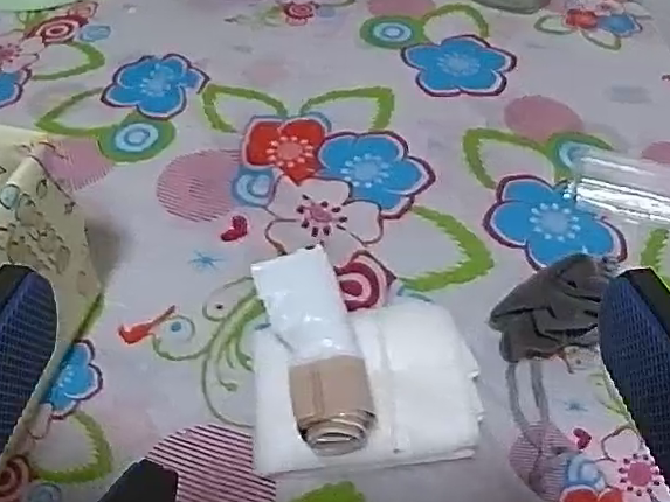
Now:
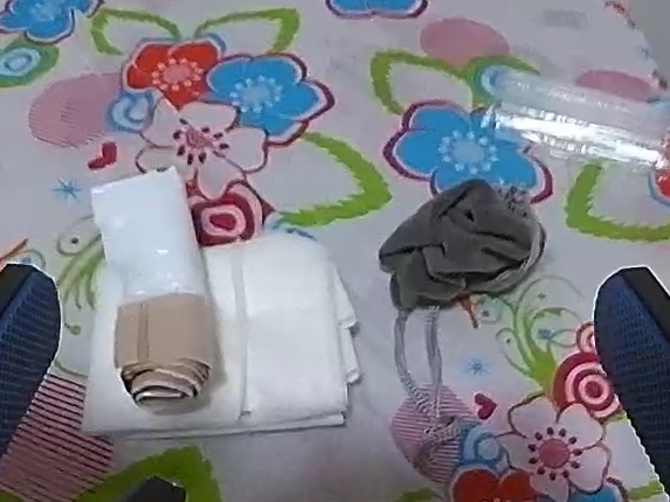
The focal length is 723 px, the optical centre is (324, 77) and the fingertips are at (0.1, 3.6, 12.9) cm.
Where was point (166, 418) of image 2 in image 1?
[329, 459]
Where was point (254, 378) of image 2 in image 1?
[402, 423]
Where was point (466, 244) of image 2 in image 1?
[570, 306]
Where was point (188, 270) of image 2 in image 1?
[346, 335]
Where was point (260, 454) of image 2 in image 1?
[403, 485]
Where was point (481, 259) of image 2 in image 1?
[581, 319]
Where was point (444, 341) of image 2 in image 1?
[547, 385]
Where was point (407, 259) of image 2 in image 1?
[517, 319]
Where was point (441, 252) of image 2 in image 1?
[550, 314]
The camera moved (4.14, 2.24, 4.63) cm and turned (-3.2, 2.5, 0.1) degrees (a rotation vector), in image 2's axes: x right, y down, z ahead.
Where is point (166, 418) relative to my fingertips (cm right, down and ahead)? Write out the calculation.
Match in image 1: (329, 459)
Lens distortion: too large to triangulate
Depth by eye: about 20.7 cm
Right of the camera: about -5.0 cm
Down from the camera: about 10.8 cm
From the fingertips = (right, down, depth) - fingertips = (-5.0, 10.8, 20.7) - (0.1, 3.6, 12.9) = (-5.1, 7.2, 7.8) cm
Between the fingers? no
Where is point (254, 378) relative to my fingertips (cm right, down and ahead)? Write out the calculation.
Match in image 1: (402, 423)
Lens distortion: too large to triangulate
Depth by eye: about 21.6 cm
Right of the camera: about -2.3 cm
Down from the camera: about 9.7 cm
From the fingertips = (right, down, depth) - fingertips = (-2.3, 9.7, 21.6) - (0.1, 3.6, 12.9) = (-2.4, 6.1, 8.7) cm
Between the fingers? no
